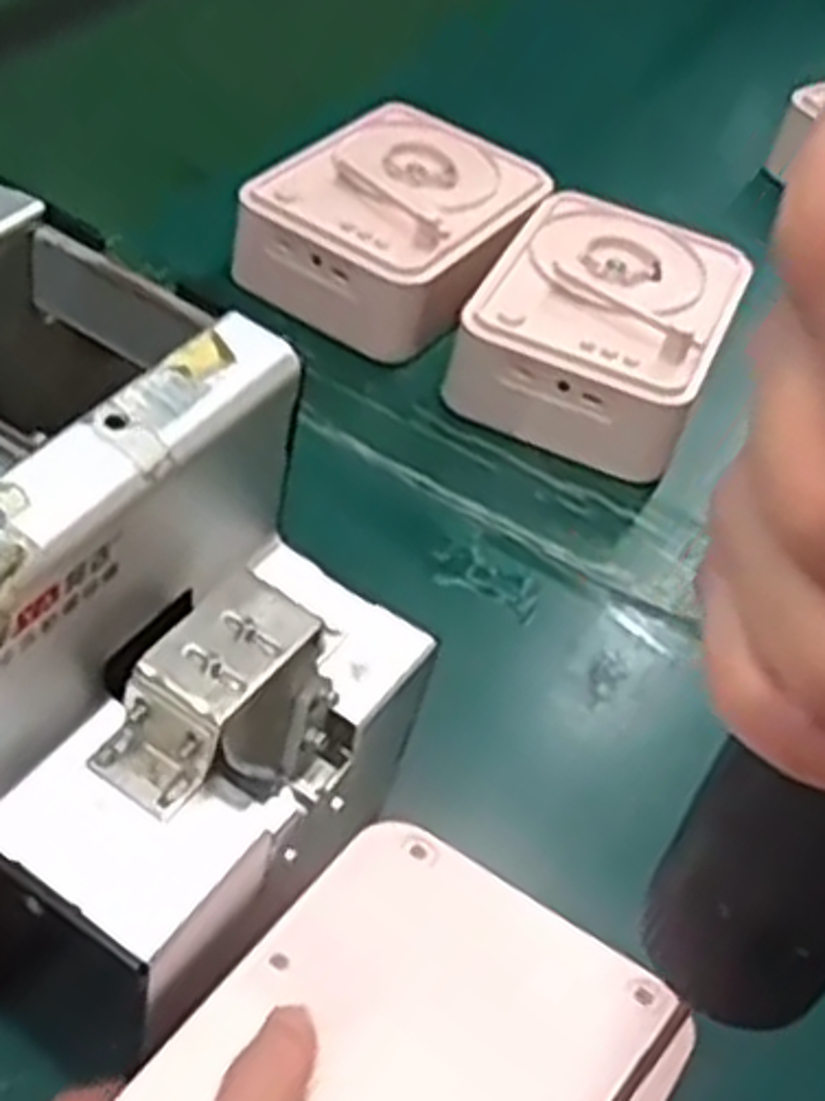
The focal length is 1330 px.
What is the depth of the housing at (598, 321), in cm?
56.2
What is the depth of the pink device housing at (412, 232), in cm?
59.7
